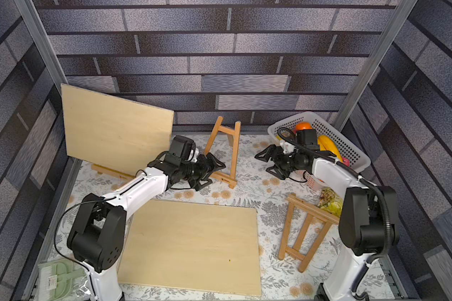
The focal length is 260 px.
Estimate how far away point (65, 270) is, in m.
0.820
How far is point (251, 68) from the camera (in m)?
1.027
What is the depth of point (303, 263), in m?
0.841
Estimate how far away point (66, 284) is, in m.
0.798
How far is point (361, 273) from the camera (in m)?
0.568
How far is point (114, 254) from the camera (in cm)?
51.1
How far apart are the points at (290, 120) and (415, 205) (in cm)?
53.7
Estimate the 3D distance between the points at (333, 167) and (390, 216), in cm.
16.3
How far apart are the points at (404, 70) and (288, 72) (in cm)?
36.9
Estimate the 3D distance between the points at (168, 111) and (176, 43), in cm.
28.0
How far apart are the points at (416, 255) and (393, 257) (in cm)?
10.3
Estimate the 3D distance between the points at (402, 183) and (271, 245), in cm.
47.4
